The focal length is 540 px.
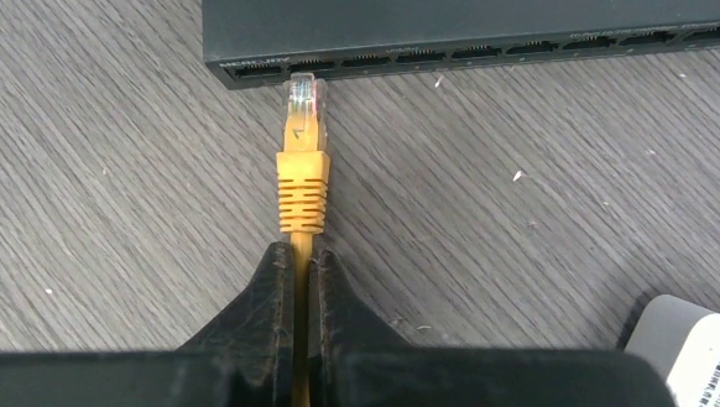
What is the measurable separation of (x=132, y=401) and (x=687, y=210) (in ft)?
0.520

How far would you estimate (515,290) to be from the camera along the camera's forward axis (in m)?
0.151

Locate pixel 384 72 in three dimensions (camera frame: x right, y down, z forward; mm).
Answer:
(6, -37, 150)

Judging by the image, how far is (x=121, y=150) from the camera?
6.10 inches

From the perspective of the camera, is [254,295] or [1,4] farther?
[1,4]

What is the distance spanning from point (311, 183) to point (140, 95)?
6.3 centimetres

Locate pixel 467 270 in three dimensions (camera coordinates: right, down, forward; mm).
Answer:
(29, 18, 151)

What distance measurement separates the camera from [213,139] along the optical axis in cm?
15.5

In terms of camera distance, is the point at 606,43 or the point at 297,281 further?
the point at 606,43

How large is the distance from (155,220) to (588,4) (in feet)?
0.421

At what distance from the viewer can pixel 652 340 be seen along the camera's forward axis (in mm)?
136

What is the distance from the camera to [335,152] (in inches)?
6.08

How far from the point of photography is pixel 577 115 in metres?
0.155

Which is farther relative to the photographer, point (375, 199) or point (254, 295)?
point (375, 199)

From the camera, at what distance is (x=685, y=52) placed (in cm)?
15.6

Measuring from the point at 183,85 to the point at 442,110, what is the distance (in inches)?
3.02

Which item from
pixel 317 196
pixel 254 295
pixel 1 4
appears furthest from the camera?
pixel 1 4

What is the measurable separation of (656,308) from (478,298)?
4.4cm

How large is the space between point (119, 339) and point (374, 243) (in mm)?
79

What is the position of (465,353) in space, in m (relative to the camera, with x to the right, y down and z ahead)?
(0.007, 0.010, 0.036)

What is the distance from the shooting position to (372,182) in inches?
6.05

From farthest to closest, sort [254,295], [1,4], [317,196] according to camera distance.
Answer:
[1,4]
[317,196]
[254,295]

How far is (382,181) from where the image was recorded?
15.4 centimetres
